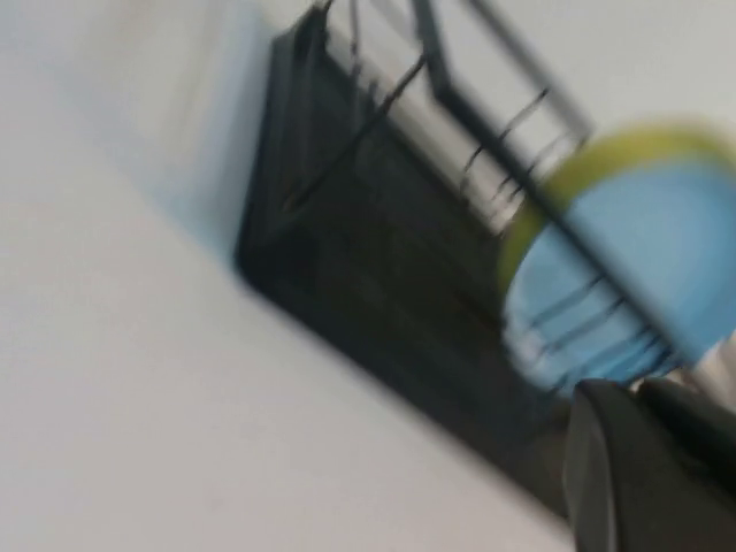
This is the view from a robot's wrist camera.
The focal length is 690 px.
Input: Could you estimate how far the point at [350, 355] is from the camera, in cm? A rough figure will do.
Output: 37 cm.
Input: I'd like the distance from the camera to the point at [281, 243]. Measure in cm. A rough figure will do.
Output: 36 cm.
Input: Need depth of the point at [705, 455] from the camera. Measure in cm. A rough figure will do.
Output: 9 cm.
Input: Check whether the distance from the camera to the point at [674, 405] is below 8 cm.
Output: No.
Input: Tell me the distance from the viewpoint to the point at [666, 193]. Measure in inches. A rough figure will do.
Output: 19 in.
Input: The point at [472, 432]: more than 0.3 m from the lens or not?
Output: Yes.
